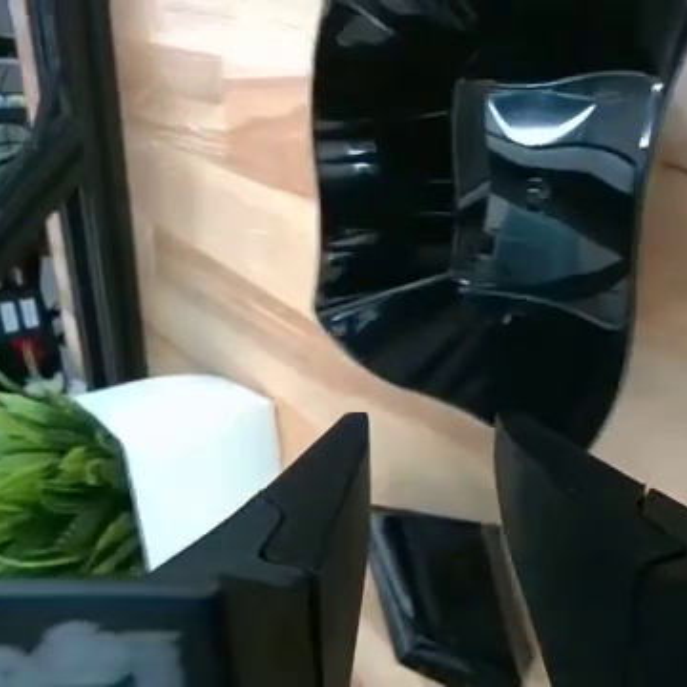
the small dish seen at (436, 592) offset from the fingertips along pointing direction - 62mm
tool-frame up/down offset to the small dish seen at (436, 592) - 90mm down
